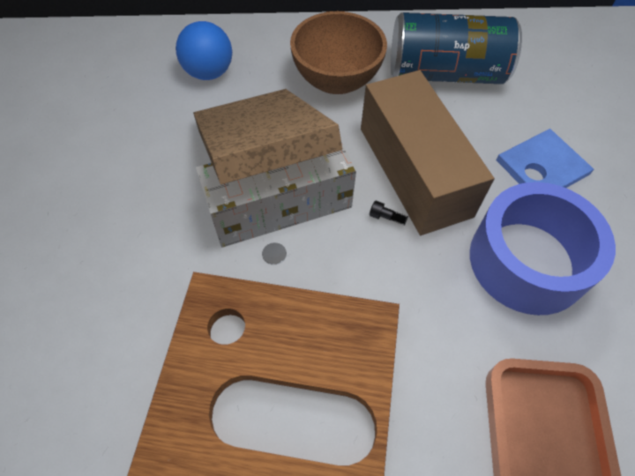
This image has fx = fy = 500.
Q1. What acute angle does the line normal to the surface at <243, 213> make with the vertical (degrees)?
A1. 90

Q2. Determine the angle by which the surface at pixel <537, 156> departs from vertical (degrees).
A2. 90

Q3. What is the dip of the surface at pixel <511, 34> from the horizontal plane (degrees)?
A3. 23

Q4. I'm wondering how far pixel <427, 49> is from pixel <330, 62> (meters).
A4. 0.110

